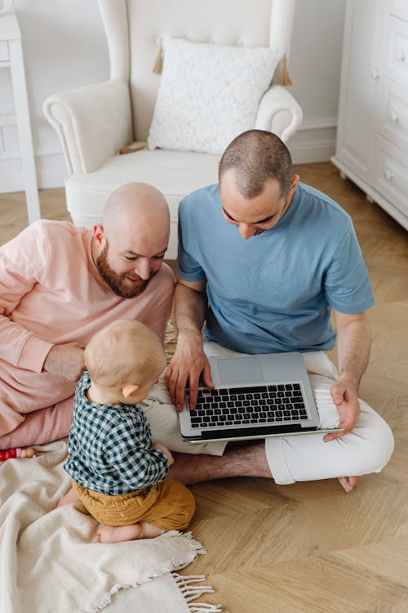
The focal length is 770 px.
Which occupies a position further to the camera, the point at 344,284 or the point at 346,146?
the point at 346,146

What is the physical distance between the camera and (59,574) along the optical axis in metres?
1.67

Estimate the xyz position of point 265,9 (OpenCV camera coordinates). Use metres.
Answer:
(0.23, -1.12, 2.90)

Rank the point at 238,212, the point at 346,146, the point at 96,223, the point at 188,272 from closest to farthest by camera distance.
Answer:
the point at 238,212 < the point at 188,272 < the point at 96,223 < the point at 346,146

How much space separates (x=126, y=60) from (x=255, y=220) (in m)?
1.59

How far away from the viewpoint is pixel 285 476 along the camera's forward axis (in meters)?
1.88

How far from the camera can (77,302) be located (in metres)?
1.95

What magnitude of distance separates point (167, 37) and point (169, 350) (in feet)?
4.13

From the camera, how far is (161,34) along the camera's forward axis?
2953mm

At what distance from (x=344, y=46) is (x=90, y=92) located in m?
1.25

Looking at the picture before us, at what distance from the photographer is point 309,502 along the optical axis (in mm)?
1920

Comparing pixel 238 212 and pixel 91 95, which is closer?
pixel 238 212

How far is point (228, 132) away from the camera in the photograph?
280 cm

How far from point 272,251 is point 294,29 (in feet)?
6.74

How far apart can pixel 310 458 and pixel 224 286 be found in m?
0.47

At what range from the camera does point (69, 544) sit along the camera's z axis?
5.67 ft

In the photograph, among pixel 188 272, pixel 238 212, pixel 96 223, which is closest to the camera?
pixel 238 212

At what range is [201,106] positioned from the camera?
2.82 metres

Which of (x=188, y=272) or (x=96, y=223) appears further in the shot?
(x=96, y=223)

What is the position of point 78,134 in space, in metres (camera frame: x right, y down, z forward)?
(-0.43, -0.59, 2.64)

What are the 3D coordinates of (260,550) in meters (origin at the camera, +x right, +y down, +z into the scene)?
(0.13, 0.57, 1.79)

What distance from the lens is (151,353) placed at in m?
1.60

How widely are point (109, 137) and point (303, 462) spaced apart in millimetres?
1495
